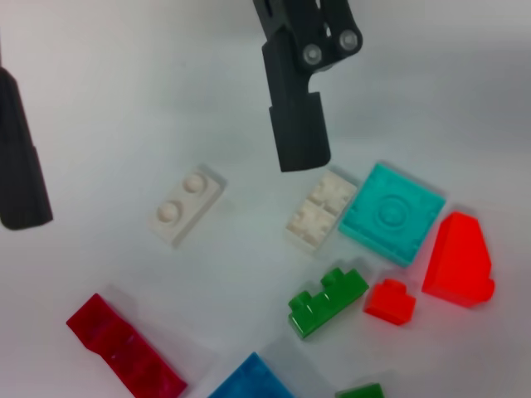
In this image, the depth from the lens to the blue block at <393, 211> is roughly 202 millimetres.
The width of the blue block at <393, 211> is 31 millimetres.
